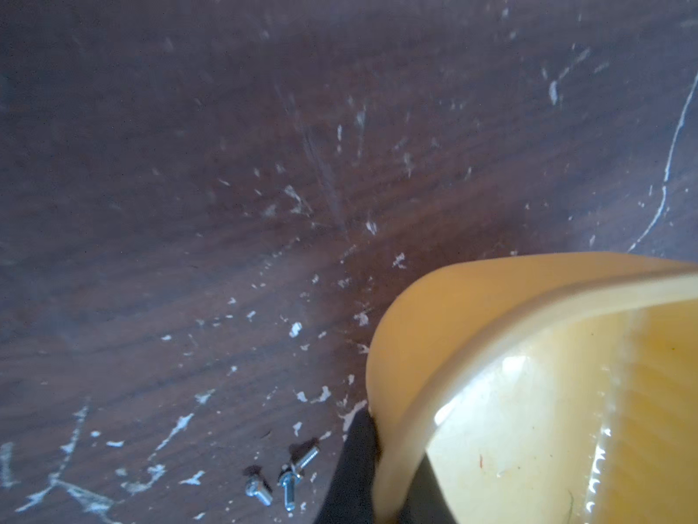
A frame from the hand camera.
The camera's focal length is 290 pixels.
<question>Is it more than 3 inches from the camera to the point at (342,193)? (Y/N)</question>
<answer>Y</answer>
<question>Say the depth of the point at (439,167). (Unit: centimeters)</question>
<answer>The point at (439,167) sits about 12.1 centimeters away.</answer>
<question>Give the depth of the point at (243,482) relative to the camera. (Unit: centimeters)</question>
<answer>16.9 centimeters from the camera.</answer>
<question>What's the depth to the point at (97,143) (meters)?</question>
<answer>0.098 meters.</answer>
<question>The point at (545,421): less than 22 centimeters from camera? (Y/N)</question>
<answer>Y</answer>
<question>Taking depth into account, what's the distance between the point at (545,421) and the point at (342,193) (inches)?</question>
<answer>Roughly 5.7 inches.</answer>
